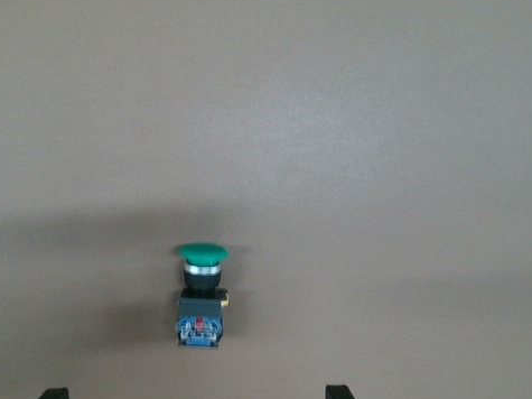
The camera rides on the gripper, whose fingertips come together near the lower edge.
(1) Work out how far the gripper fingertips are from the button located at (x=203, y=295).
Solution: 17.2cm
